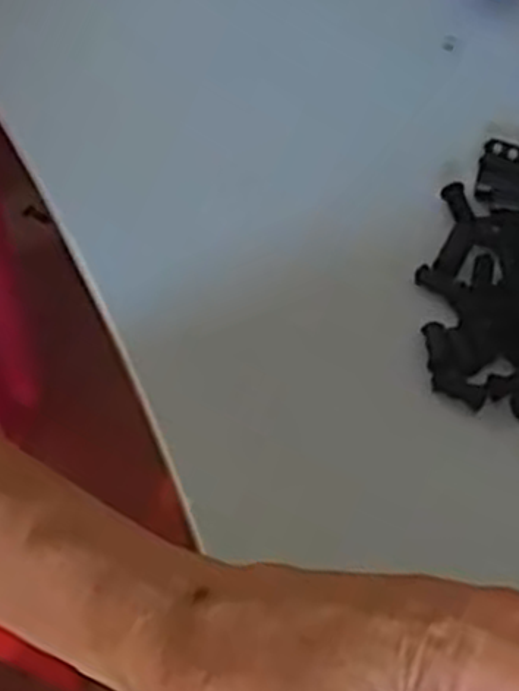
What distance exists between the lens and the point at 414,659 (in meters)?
0.211

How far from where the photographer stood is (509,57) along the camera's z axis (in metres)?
0.411

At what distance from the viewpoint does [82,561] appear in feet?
0.853

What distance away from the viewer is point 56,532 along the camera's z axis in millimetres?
268

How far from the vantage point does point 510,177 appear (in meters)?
0.366

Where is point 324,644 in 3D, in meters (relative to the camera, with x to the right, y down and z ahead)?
(0.013, 0.060, 0.216)

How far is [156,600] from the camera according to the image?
0.240m

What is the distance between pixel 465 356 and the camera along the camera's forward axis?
32.9cm

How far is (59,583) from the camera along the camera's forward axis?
26.7cm

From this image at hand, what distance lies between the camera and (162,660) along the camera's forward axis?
0.229 metres
